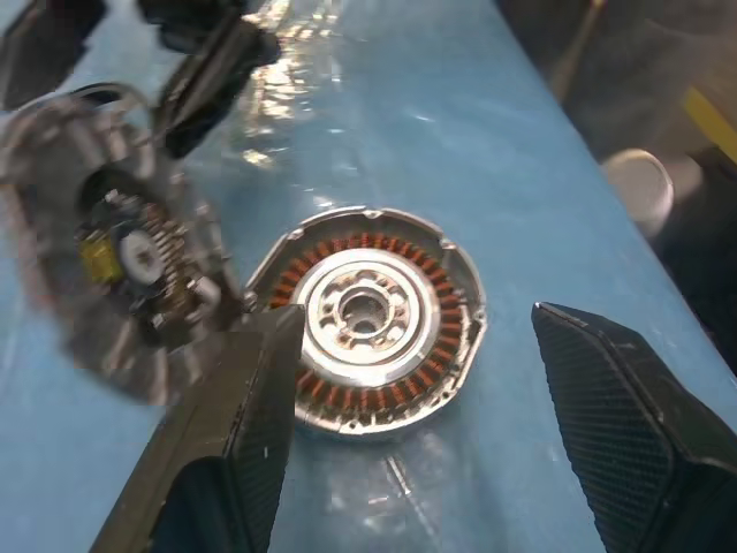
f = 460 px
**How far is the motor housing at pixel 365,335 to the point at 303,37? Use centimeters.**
24.0 centimeters.

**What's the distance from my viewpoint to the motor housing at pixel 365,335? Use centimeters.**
16.8 centimeters.

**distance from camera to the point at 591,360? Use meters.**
0.079 meters.

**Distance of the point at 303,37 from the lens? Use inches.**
12.3 inches.

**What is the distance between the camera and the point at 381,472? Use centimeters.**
17.6 centimeters.

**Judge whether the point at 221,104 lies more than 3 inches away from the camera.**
Yep.

